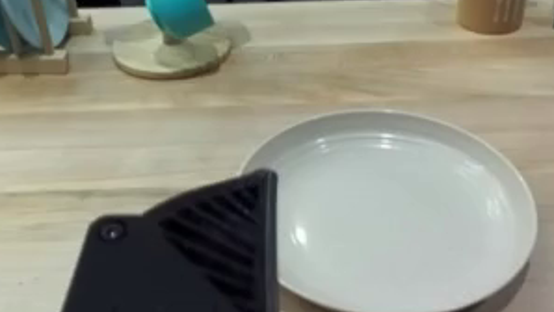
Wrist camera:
Of the plate near (393, 214) and the surface at (525, 121), which lies nearer to the camera? Tell me briefly.
That's the plate near (393, 214).
Of the surface at (10, 173) and the surface at (205, 88), which lies nearer to the camera? Tell me briefly.
That's the surface at (10, 173).
Of the surface at (448, 156) and the surface at (0, 43), which lies nearer to the camera? Tell me briefly.
That's the surface at (448, 156).
Of the surface at (538, 166) and the surface at (307, 299), which lies nearer to the camera? Tell me briefly.
That's the surface at (307, 299).
